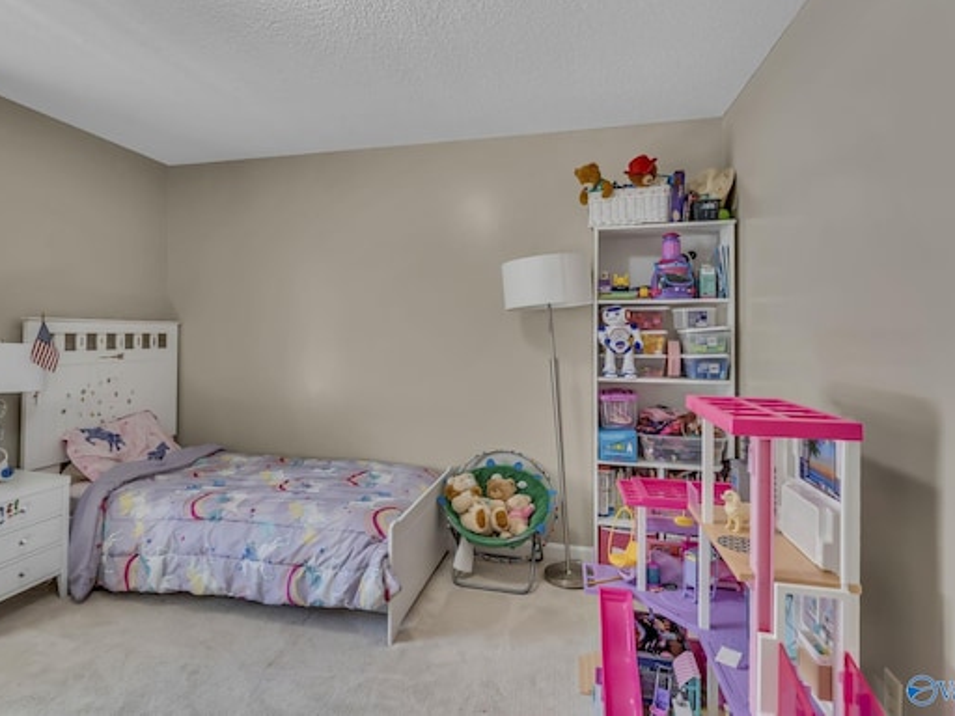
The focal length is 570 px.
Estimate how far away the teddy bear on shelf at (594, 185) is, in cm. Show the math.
Edges: (591, 162), (603, 197)
Physical size ≈ 19.6 cm
Size in the image = √((603 - 591)² + (197 - 162)²) = 37 px
Distance = focal length · physical size / size in the image = 570 · 19.6 / 37 = 301.9 cm
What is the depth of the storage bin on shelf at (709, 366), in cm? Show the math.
Edges: (683, 368), (730, 368)
Physical size ≈ 23.1 cm
Size in the image = 730 - 683 = 47 px
Distance = focal length · physical size / size in the image = 570 · 23.1 / 47 = 280.1 cm
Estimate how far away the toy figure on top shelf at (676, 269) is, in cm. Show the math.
Edges: (673, 231), (673, 299)
Physical size ≈ 34.7 cm
Size in the image = 299 - 231 = 68 px
Distance = focal length · physical size / size in the image = 570 · 34.7 / 68 = 290.9 cm
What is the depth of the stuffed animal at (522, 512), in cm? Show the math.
Edges: (519, 493), (519, 535)
Physical size ≈ 21.6 cm
Size in the image = 535 - 493 = 42 px
Distance = focal length · physical size / size in the image = 570 · 21.6 / 42 = 293.1 cm
